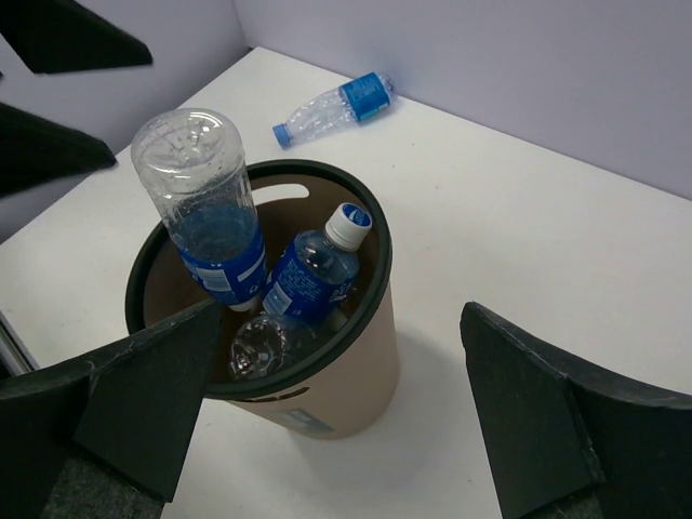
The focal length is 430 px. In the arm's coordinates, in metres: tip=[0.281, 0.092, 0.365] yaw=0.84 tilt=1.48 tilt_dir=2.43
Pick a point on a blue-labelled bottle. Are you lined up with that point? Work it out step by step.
Blue-labelled bottle: pixel (188, 156)
Going straight down, the gripper lands at: (406, 468)
Offset right in the picture ≈ -0.097 m
Offset up in the picture ≈ 0.119 m
Picture right, in the arm's axes = (cos(yaw), sin(yaw)) = (cos(0.84), sin(0.84)) = (0.667, 0.745)
Picture up, in the arm's axes = (-sin(yaw), cos(yaw)) = (-0.745, 0.667)
Move = offset right × picture right + offset up × picture up = -0.097 × (0.667, 0.745) + 0.119 × (-0.745, 0.667) = (-0.153, 0.007) m
New position = tip + move = (0.281, 0.092) + (-0.153, 0.007) = (0.128, 0.099) m
Distance to move = √((-0.153)² + 0.007²) = 0.153 m
Lined up (within 0.02 m)? 0.153 ≥ 0.02, so no
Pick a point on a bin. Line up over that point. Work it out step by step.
Bin: pixel (328, 397)
Going straight down, the gripper lands at: (406, 468)
Offset right in the picture ≈ -0.044 m
Offset up in the picture ≈ 0.024 m
Picture right, in the arm's axes = (cos(yaw), sin(yaw)) = (cos(0.84), sin(0.84)) = (0.667, 0.745)
Picture up, in the arm's axes = (-sin(yaw), cos(yaw)) = (-0.745, 0.667)
Move = offset right × picture right + offset up × picture up = -0.044 × (0.667, 0.745) + 0.024 × (-0.745, 0.667) = (-0.047, -0.017) m
New position = tip + move = (0.281, 0.092) + (-0.047, -0.017) = (0.234, 0.075) m
Distance to move = √((-0.047)² + (-0.017)²) = 0.050 m
Lined up to begin with (within 0.02 m)? 0.050 ≥ 0.02, so no
